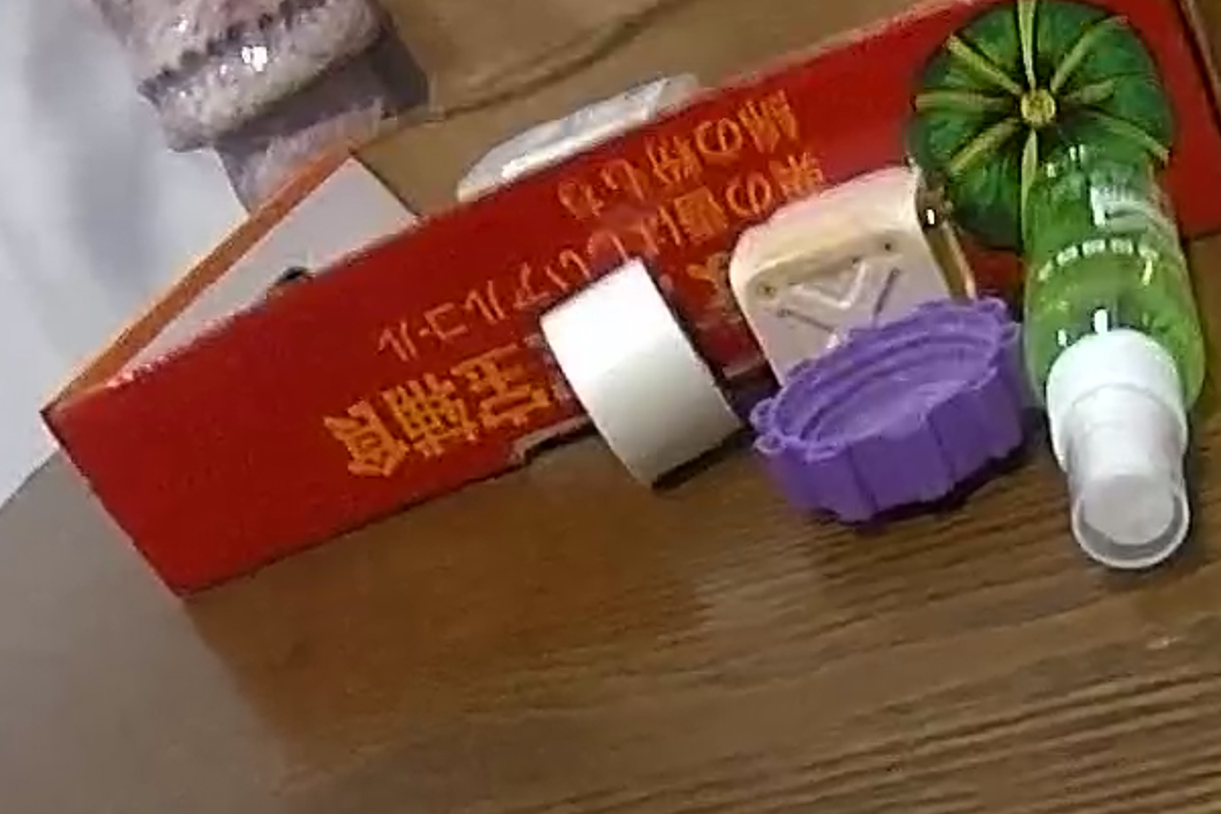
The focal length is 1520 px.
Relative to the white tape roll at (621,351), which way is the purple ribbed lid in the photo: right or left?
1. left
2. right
2.
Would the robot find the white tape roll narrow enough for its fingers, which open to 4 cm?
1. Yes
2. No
1.
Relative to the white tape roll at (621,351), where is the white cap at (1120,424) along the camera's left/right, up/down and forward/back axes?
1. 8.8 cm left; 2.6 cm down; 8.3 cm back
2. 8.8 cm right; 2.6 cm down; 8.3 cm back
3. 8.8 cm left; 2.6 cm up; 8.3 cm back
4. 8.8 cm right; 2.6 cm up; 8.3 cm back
2.
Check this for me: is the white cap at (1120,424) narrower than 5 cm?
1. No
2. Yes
2.
